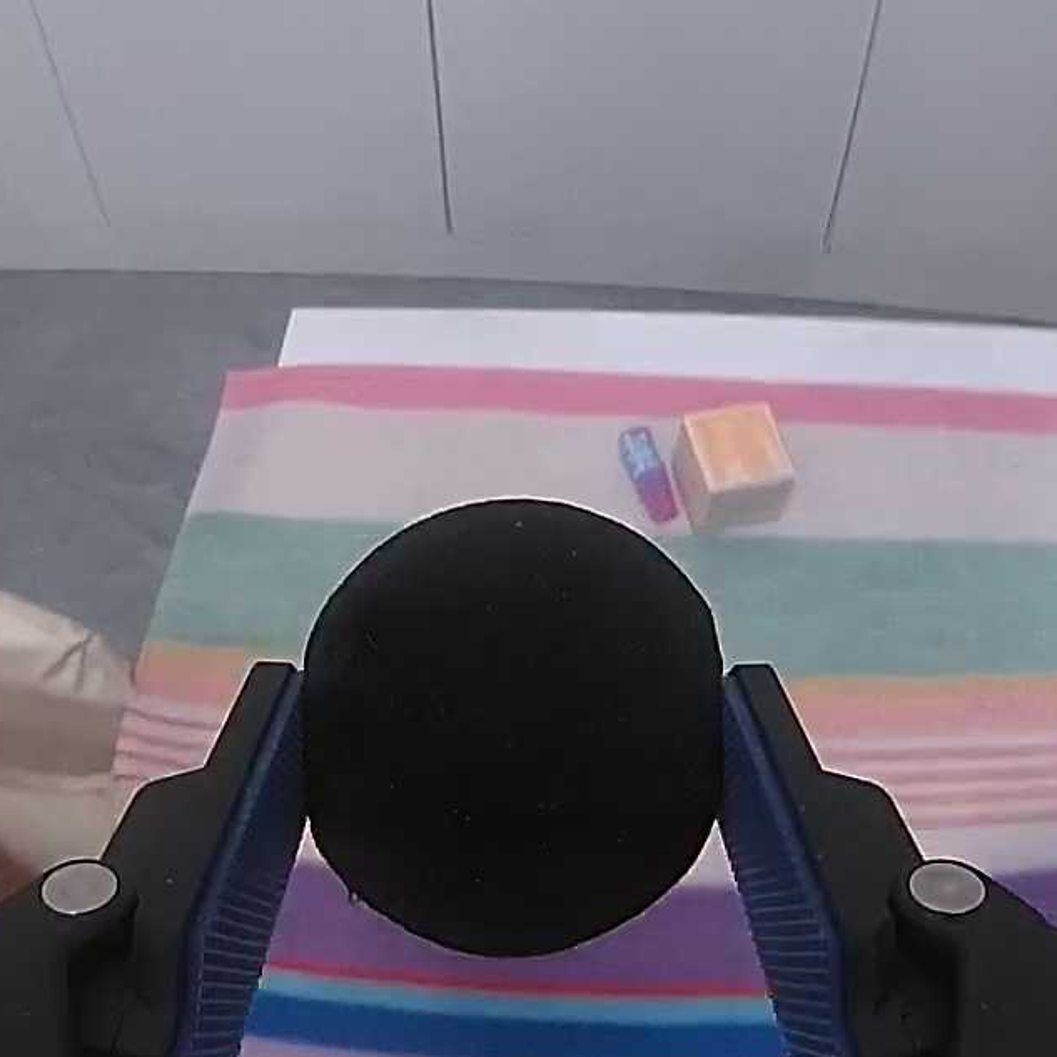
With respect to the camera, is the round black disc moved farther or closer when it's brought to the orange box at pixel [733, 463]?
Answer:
farther
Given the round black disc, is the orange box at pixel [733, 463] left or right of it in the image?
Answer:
right
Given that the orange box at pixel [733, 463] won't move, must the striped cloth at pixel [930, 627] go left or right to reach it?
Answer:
left
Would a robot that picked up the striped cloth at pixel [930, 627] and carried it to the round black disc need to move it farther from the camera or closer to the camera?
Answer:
closer
